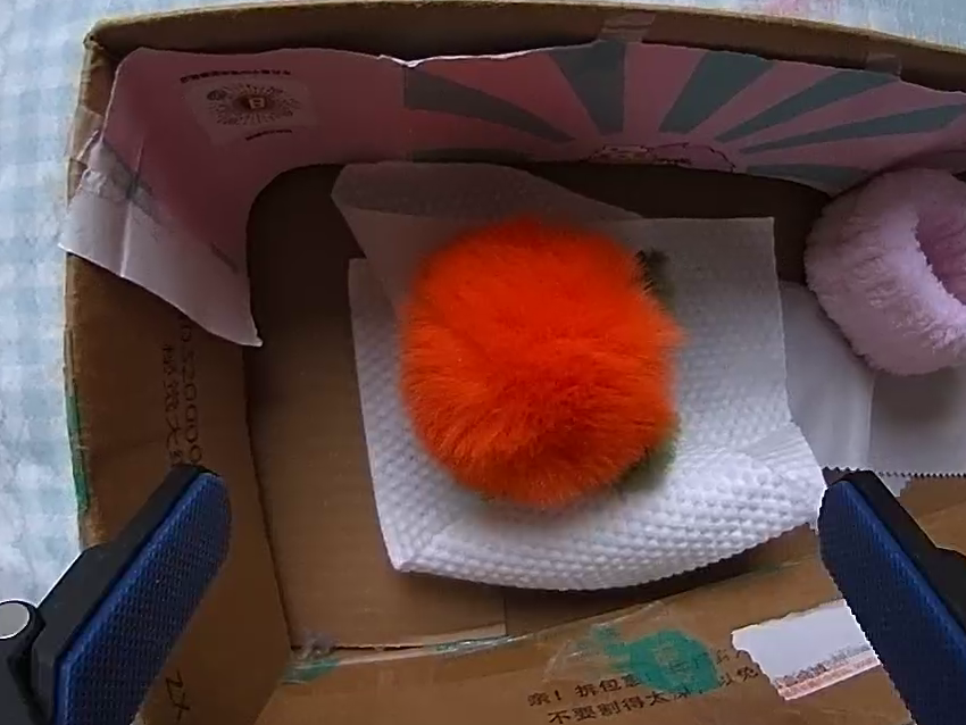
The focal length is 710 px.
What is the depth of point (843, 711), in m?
0.140
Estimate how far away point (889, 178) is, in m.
0.205
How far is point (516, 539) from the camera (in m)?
0.189
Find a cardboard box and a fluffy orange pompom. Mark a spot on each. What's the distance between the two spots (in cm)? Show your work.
Cardboard box: pixel (334, 703), depth ≈ 16.3 cm
Fluffy orange pompom: pixel (536, 340), depth ≈ 15.7 cm
Difference in the image plane ≈ 11.8 cm
Depth difference = 16.3 − 15.7 = 0.6 cm
Straight-line distance = √(difference in the image plane² + depth difference²) = √(11.8² + 0.6²) = 11.8 cm
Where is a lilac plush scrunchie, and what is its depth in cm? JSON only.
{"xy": [909, 268], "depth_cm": 19.6}
